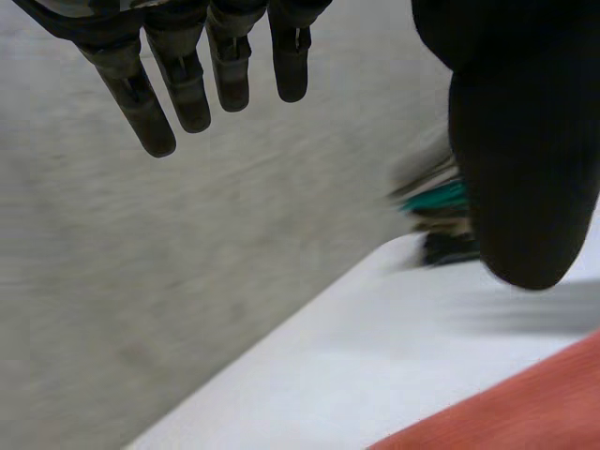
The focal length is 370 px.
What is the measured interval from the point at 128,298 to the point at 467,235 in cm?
52.0

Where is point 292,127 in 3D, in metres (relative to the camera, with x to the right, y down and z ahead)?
(-0.018, -0.230, 0.844)

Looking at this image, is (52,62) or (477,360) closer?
(477,360)

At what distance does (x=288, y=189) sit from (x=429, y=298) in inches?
16.17

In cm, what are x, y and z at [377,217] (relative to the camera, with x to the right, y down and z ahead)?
(19.5, -2.6, 94.3)

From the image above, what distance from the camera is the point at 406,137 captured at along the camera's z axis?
1094 millimetres

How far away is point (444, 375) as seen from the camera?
12.72 inches

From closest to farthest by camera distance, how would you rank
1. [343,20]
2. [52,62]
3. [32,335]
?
[32,335] < [52,62] < [343,20]

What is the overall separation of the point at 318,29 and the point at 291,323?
2.514 ft

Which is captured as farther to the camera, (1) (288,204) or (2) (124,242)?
(1) (288,204)

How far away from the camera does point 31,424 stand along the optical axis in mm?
474

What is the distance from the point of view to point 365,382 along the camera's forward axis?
1.222 feet

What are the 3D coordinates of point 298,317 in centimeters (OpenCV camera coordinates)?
(-0.4, 17.0, 70.1)

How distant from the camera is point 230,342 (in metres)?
0.65

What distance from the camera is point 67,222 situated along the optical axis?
0.55 meters

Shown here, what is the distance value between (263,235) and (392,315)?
329mm

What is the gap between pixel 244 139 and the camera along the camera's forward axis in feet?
2.50

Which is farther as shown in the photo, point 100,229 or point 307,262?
point 307,262

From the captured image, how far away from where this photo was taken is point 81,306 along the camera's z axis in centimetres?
53.3

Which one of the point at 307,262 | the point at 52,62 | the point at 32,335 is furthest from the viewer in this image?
the point at 307,262

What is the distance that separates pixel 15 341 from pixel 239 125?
52.3cm

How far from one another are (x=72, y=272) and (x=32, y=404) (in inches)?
6.97

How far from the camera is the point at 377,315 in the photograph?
1.702 feet
